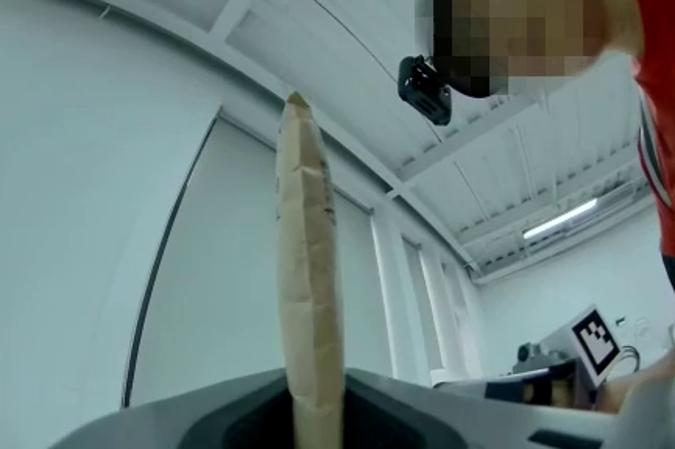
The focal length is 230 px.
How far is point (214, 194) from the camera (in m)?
1.076
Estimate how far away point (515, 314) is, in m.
3.354
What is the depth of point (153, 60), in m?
0.886
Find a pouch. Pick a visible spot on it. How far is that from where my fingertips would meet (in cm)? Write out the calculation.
Where the fingertips would meet: at (331, 359), depth ~ 11.0 cm
Pouch: at (309, 306), depth ~ 8.1 cm
Ahead = object depth - fingertip depth = 8.1 - 11.0 = -2.9 cm
Right of the fingertips ~ -1.0 cm
Down from the fingertips ~ -3.4 cm
Total distance = sqrt(ahead**2 + right**2 + down**2) = sqrt((-2.9)**2 + (-1.0)**2 + (-3.4)**2) = 4.6 cm
